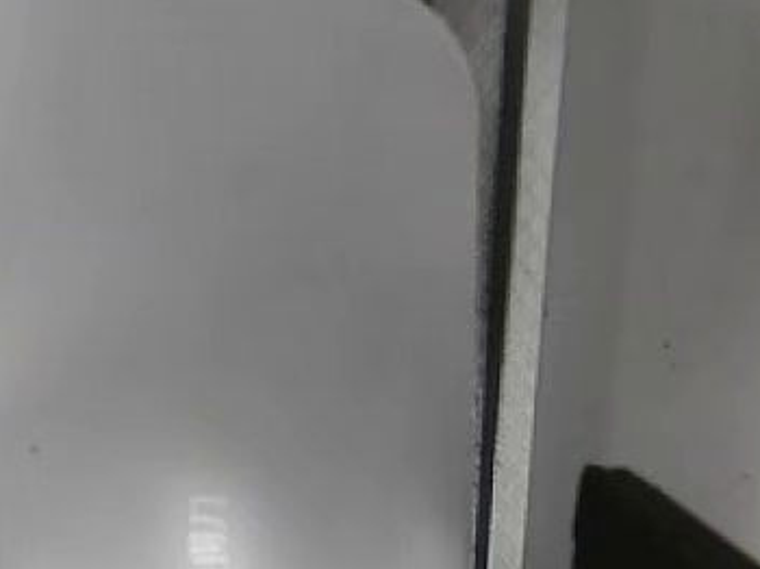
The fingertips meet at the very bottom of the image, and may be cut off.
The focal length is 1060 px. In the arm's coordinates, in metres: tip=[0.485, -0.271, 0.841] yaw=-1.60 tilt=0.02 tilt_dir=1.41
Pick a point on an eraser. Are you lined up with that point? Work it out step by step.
Eraser: at (255, 496)
Going straight down, the gripper lands at: (253, 533)
Gap right in the image ~ 0.001 m
Gap up in the image ~ 0.005 m
Image right, in the arm's axes = (cos(yaw), sin(yaw)) = (cos(-1.60), sin(-1.60)) = (-0.029, -1.000)
Image up, in the arm's axes = (-sin(yaw), cos(yaw)) = (1.000, -0.029)
Move = gap right * image right + gap up * image up = 0.001 * (-0.029, -1.000) + 0.005 * (1.000, -0.029) = (0.005, -0.001) m
Goal = tip + move = (0.485, -0.271) + (0.005, -0.001) = (0.490, -0.272) m
Length of the move = sqrt(0.005**2 + (-0.001)**2) = 0.005 m
Lined up (within 0.02 m)? 0.005 < 0.02, so yes
